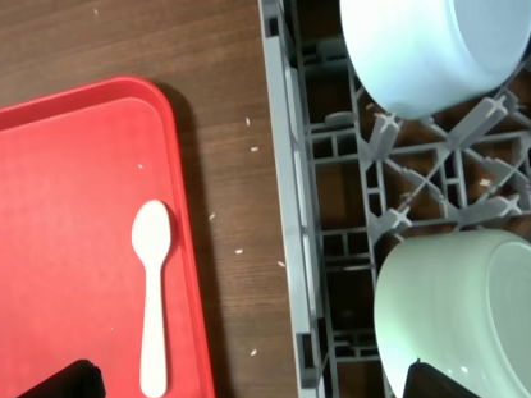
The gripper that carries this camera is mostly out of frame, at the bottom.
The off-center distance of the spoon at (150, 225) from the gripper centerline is three inches to the left.
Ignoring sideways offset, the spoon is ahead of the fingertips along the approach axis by nine inches.
